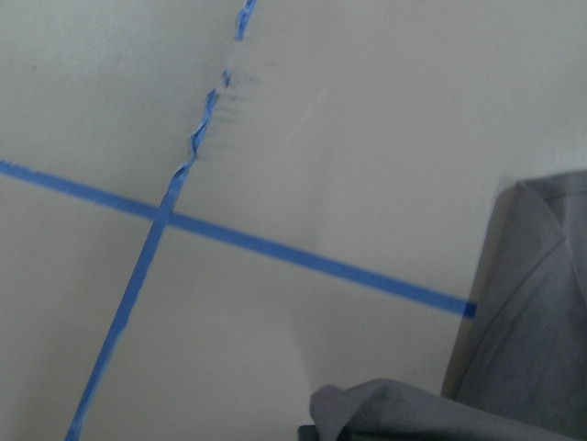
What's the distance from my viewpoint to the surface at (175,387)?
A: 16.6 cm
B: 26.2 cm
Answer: B: 26.2 cm
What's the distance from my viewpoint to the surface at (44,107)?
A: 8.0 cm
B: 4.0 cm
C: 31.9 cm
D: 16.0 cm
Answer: C: 31.9 cm
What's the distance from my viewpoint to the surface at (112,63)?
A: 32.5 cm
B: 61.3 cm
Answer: A: 32.5 cm
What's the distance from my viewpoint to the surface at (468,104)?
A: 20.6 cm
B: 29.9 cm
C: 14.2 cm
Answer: B: 29.9 cm
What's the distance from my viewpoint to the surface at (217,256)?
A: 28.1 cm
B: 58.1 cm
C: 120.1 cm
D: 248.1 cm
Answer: A: 28.1 cm
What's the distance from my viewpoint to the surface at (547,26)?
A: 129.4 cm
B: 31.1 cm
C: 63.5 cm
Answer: B: 31.1 cm
